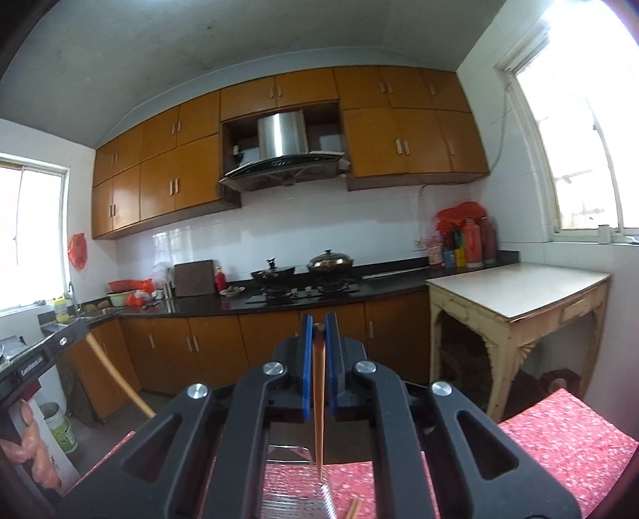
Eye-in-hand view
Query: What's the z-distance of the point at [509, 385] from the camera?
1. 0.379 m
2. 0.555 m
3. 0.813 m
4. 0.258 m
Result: 2
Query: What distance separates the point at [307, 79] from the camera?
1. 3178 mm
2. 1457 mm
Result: 2
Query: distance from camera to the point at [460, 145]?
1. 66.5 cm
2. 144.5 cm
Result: 2
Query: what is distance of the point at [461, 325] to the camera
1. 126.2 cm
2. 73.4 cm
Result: 1
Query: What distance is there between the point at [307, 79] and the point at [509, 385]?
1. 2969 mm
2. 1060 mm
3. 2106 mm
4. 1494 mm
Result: 3
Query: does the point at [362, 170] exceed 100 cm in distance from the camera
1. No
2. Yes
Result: 2
